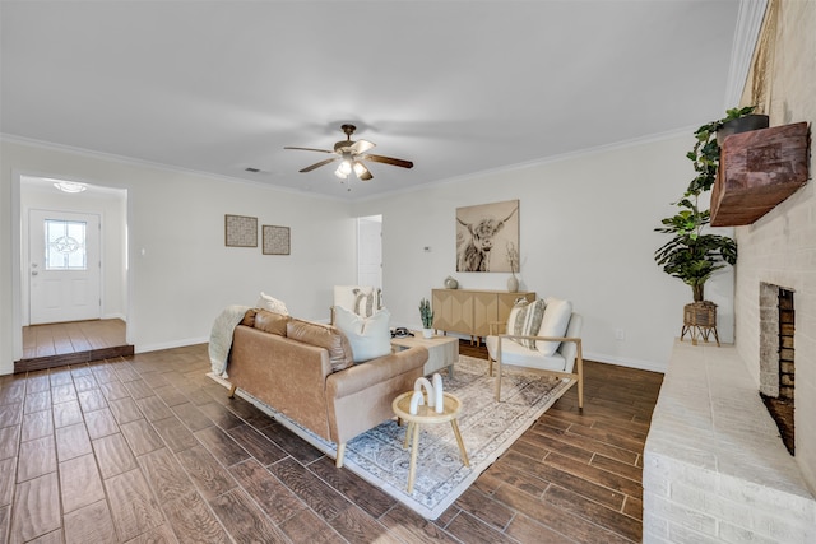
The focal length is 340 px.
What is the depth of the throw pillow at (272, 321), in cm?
262.7
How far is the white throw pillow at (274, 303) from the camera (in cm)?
310.7
